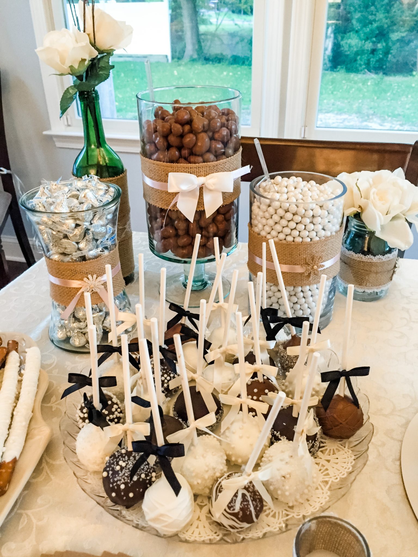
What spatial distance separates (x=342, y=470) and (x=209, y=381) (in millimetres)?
181

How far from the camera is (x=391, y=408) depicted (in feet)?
2.05

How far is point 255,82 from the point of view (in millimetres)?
1725

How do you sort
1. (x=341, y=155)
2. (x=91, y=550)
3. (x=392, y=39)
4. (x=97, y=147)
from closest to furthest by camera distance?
(x=91, y=550) → (x=97, y=147) → (x=341, y=155) → (x=392, y=39)

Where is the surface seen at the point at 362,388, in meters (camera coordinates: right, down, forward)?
(0.23, 0.16, 0.66)

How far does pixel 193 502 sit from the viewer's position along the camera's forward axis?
46 cm

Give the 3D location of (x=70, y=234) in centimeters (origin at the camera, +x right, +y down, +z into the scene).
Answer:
(-21, -7, 66)

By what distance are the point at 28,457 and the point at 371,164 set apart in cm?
95

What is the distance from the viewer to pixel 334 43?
163 centimetres

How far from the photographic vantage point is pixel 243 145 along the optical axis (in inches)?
44.9

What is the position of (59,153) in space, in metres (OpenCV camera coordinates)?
(-0.70, -0.58, 2.08)

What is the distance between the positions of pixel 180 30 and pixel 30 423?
1648 mm

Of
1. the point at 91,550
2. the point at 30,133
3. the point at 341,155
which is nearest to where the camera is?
the point at 91,550

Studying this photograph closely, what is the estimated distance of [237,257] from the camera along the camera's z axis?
1058 millimetres

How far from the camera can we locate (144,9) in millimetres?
1743

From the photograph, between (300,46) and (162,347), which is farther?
(300,46)

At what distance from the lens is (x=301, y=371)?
0.50 meters

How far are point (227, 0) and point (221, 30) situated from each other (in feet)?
0.32

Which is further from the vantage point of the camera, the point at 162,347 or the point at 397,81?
the point at 397,81

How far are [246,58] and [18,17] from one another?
37.2 inches

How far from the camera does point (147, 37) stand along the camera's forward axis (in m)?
1.79

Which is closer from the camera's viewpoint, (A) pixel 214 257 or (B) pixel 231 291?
(B) pixel 231 291

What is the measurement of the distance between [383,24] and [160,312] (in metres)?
1.51
